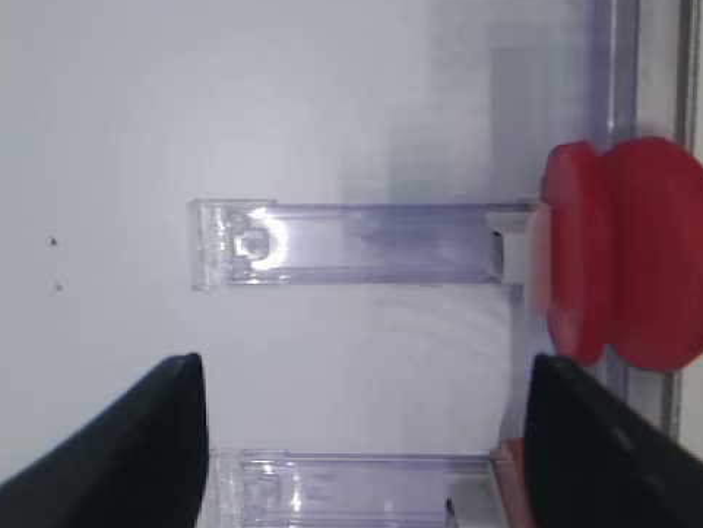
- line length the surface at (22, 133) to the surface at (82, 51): 4.4 centimeters
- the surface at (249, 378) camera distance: 32.6 centimeters
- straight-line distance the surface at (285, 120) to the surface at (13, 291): 14.3 centimeters
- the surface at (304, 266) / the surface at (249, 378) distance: 5.7 centimeters
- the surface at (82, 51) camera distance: 29.9 centimeters
